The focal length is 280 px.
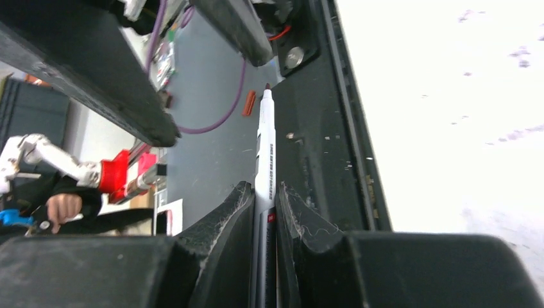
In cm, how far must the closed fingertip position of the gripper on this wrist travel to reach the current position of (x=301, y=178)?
20.0

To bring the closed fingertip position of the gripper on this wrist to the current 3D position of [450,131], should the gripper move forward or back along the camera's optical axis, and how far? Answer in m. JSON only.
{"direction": "forward", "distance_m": 0.078}

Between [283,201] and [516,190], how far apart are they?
0.184 m

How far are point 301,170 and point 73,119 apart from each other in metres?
2.423

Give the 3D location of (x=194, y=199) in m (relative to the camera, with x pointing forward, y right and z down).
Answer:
(0.556, -0.152, 0.091)

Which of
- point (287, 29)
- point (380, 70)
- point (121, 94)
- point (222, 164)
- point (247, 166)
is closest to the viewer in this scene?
point (121, 94)

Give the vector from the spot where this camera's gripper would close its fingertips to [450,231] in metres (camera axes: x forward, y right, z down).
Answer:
(0.068, 0.145, 0.044)

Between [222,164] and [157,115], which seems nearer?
[157,115]

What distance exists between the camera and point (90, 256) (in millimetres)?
31

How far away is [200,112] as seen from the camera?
597 mm

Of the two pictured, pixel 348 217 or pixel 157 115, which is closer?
pixel 157 115

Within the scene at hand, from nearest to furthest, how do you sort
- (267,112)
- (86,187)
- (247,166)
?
(267,112) → (247,166) → (86,187)

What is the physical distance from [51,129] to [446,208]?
2451 mm

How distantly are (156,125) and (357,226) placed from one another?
0.768 feet

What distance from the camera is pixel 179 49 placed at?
30.07 inches

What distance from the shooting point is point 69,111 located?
2.159m

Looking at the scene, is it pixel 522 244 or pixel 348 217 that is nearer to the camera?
pixel 522 244

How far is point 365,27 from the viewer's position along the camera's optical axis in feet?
1.004

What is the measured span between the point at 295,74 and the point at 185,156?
1.136ft

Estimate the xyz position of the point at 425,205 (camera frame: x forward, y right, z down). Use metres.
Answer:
(0.234, 0.131, 0.044)

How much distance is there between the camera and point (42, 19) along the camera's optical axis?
0.089 meters

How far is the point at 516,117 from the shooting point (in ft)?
0.645

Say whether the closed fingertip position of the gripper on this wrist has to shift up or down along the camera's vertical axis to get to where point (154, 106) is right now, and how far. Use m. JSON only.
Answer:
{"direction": "up", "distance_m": 0.036}

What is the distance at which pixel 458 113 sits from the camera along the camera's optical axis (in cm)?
22.5

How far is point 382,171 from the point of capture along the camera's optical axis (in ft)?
0.878

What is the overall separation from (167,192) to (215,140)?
0.241 meters

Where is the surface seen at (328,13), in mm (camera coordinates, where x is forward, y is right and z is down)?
(351, 75, -177)
